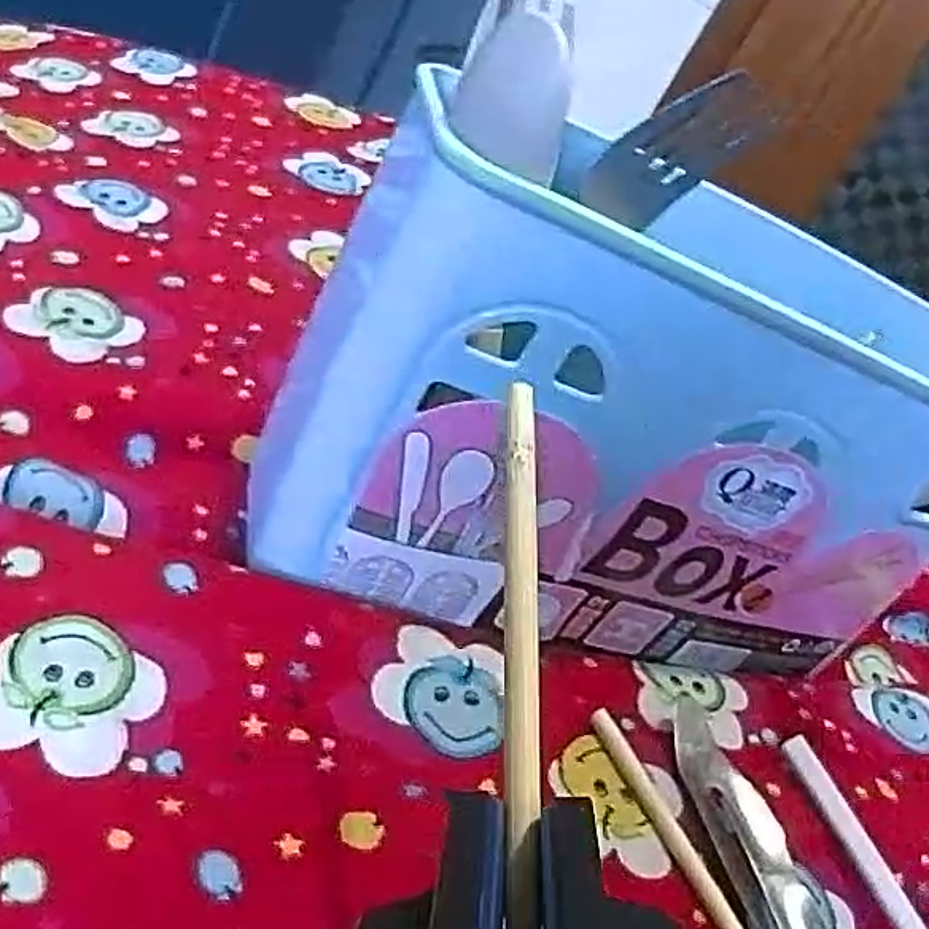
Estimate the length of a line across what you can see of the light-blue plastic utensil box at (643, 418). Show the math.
True size ≈ 12.6 cm
Endpoints: (547, 638), (741, 199)
Size in the image = √((741 - 547)² + (638 - 199)²) = 480 px
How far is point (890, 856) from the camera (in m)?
0.25
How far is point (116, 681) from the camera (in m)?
0.18
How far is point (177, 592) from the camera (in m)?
0.21
